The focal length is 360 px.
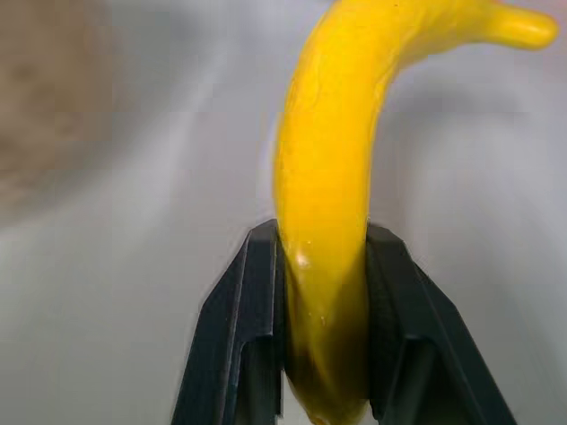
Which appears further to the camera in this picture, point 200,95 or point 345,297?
point 200,95

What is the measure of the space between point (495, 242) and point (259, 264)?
0.13 meters

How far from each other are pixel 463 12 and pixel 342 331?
0.10 m

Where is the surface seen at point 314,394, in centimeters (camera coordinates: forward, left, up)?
(6.8, -0.6, -3.5)

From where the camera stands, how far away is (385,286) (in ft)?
0.21

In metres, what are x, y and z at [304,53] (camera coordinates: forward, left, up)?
(0.085, -0.005, 0.039)

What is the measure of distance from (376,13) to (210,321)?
0.260 ft

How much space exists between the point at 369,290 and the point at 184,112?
153mm

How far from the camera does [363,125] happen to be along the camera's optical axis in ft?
0.26

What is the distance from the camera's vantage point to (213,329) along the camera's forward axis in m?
0.06

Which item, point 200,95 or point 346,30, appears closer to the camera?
point 346,30

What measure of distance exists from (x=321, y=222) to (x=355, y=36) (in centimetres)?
4.5

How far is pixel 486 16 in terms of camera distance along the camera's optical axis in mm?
112

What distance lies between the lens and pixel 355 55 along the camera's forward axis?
0.08 metres

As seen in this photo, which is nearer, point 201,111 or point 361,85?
point 361,85

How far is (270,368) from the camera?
6.0 cm

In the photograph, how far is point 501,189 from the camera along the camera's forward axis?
6.52 inches

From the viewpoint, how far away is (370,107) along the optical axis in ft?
0.26

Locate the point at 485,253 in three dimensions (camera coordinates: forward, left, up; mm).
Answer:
(147, -84, -17)

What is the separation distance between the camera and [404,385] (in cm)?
6.0
